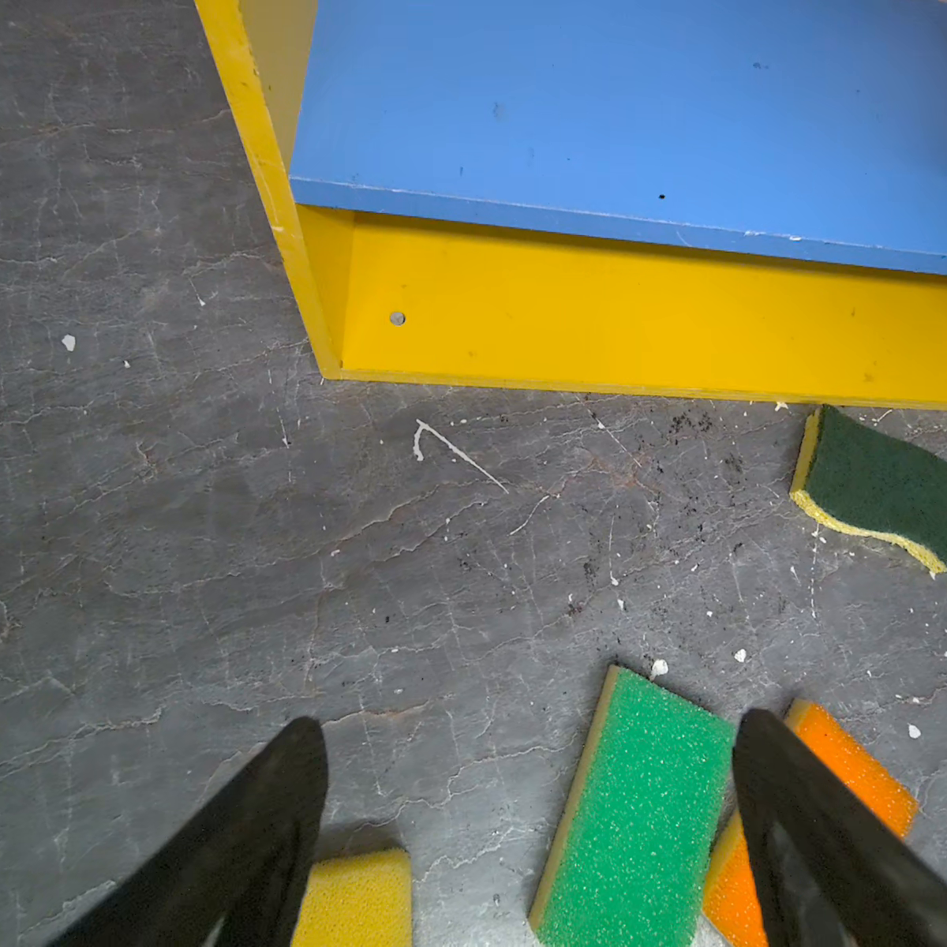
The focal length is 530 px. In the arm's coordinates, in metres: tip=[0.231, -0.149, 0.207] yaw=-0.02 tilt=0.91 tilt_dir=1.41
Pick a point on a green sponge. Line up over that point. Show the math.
Green sponge: at (626, 866)
Spot straight below the gripper: (458, 729)
Error right in the image ≈ 0.079 m
Error up in the image ≈ -0.054 m
Image right, in the arm's axes = (cos(yaw), sin(yaw)) = (cos(-0.02), sin(-0.02)) = (1.000, -0.020)
Image up, in the arm's axes = (-sin(yaw), cos(yaw)) = (0.020, 1.000)
Move = error right × image right + error up × image up = 0.079 × (1.000, -0.020) + (-0.054) × (0.020, 1.000) = (0.078, -0.056) m
Goal = tip + move = (0.231, -0.149) + (0.078, -0.056) = (0.309, -0.205) m
Length of the move = √(0.078² + (-0.056)²) = 0.096 m
Lined up already (within 0.02 m)? 0.096 ≥ 0.02, so no
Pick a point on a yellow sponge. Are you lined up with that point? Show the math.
Yellow sponge: at (357, 902)
Spot straight below the gripper: (458, 729)
Error right in the image ≈ -0.039 m
Error up in the image ≈ -0.060 m
Image right, in the arm's axes = (cos(yaw), sin(yaw)) = (cos(-0.02), sin(-0.02)) = (1.000, -0.020)
Image up, in the arm's axes = (-sin(yaw), cos(yaw)) = (0.020, 1.000)
Move = error right × image right + error up × image up = -0.039 × (1.000, -0.020) + (-0.060) × (0.020, 1.000) = (-0.040, -0.059) m
Goal = tip + move = (0.231, -0.149) + (-0.040, -0.059) = (0.191, -0.208) m
Length of the move = √((-0.040)² + (-0.059)²) = 0.071 m
Lined up (within 0.02 m)? 0.071 ≥ 0.02, so no
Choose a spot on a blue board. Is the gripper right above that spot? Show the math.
Blue board: at (862, 132)
Spot straight below the gripper: (458, 729)
Error right in the image ≈ 0.184 m
Error up in the image ≈ 0.258 m
Image right, in the arm's axes = (cos(yaw), sin(yaw)) = (cos(-0.02), sin(-0.02)) = (1.000, -0.020)
Image up, in the arm's axes = (-sin(yaw), cos(yaw)) = (0.020, 1.000)
Move = error right × image right + error up × image up = 0.184 × (1.000, -0.020) + 0.258 × (0.020, 1.000) = (0.189, 0.254) m
Goal = tip + move = (0.231, -0.149) + (0.189, 0.254) = (0.420, 0.105) m
Length of the move = √(0.189² + 0.254²) = 0.317 m
Lined up (within 0.02 m)? 0.317 ≥ 0.02, so no
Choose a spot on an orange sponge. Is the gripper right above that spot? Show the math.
Orange sponge: at (731, 905)
Spot straight below the gripper: (458, 729)
Error right in the image ≈ 0.129 m
Error up in the image ≈ -0.070 m
Image right, in the arm's axes = (cos(yaw), sin(yaw)) = (cos(-0.02), sin(-0.02)) = (1.000, -0.020)
Image up, in the arm's axes = (-sin(yaw), cos(yaw)) = (0.020, 1.000)
Move = error right × image right + error up × image up = 0.129 × (1.000, -0.020) + (-0.070) × (0.020, 1.000) = (0.128, -0.073) m
Goal = tip + move = (0.231, -0.149) + (0.128, -0.073) = (0.359, -0.222) m
Length of the move = √(0.128² + (-0.073)²) = 0.147 m
Lined up (within 0.02 m)? 0.147 ≥ 0.02, so no
